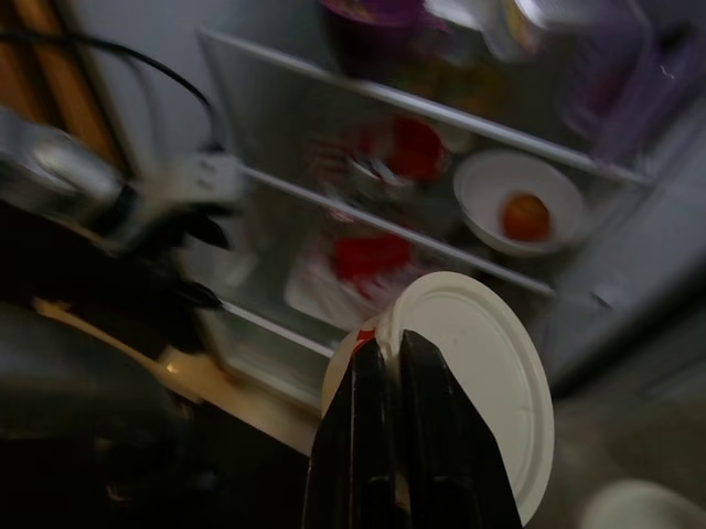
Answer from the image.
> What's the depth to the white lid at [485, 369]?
5.9 in.
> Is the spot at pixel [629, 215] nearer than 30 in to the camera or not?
Yes.
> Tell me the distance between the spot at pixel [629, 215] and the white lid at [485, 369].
14.1 in.
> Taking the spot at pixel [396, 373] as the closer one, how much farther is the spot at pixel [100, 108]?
14.3 in.
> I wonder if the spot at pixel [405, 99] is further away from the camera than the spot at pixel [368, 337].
Yes.
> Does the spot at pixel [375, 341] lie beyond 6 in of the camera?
No.
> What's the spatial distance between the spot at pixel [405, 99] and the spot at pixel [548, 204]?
8.7 in.
